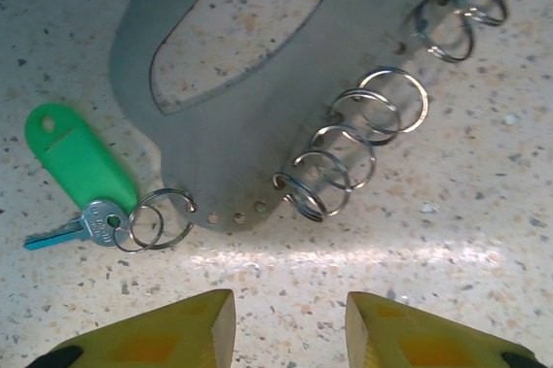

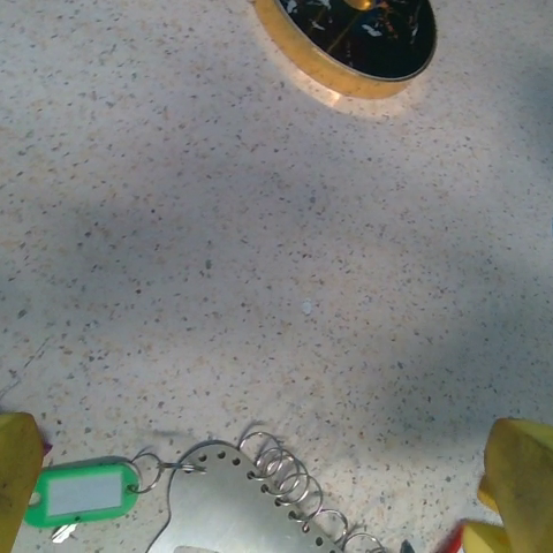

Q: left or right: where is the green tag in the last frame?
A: left
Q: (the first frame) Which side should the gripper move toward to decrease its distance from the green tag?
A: left
